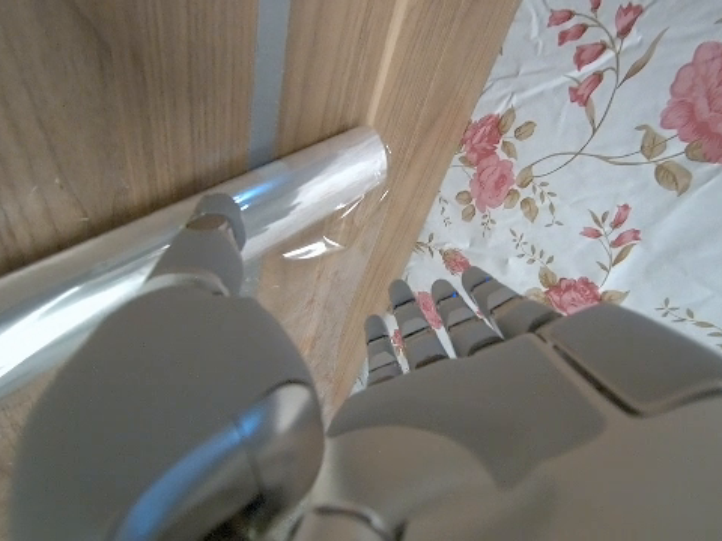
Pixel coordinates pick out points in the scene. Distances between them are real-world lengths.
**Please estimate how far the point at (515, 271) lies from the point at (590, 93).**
About 18.4 centimetres.

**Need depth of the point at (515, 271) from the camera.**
About 40.2 centimetres.

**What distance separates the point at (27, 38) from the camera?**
About 13.5 centimetres.

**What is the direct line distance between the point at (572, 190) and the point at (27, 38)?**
About 39.8 centimetres.

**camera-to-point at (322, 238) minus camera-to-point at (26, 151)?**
About 16.9 centimetres.

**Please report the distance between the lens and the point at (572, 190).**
About 33.7 centimetres.

